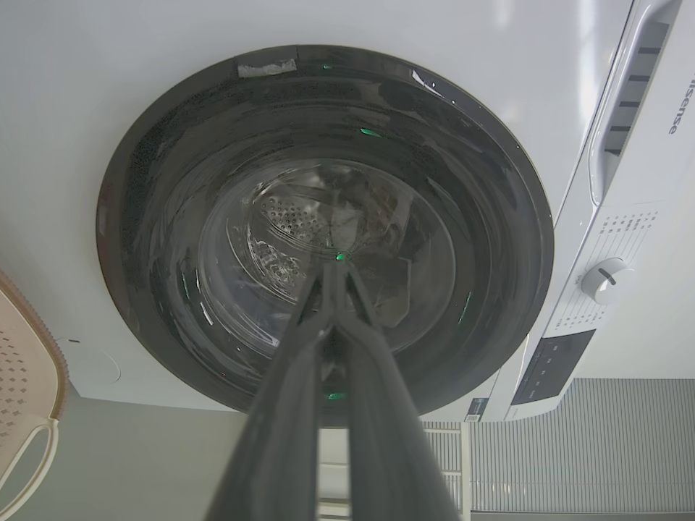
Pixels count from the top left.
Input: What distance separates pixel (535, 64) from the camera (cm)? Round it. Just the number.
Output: 30
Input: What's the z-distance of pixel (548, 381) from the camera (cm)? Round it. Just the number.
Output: 61
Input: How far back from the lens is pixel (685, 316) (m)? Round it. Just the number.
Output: 0.61
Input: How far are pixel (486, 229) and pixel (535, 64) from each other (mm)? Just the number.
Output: 159
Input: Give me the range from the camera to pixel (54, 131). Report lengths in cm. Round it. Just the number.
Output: 35
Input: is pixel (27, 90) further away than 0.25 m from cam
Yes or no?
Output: Yes.
